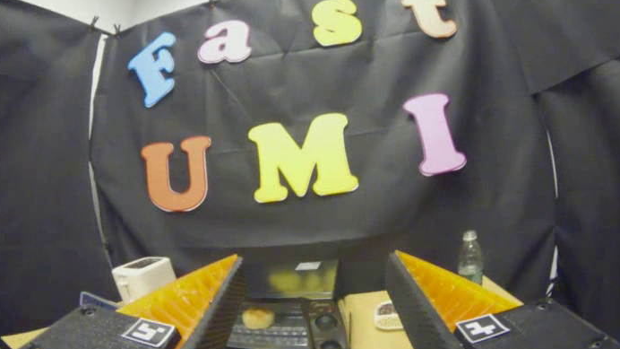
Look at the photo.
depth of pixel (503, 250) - 81.8cm
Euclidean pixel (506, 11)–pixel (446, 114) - 62.3cm
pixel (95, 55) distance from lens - 97.3cm
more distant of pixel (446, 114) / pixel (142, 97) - Pixel (142, 97)
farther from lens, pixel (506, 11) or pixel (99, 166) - Pixel (99, 166)
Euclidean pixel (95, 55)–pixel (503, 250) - 195.7cm
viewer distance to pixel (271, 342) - 49.6cm
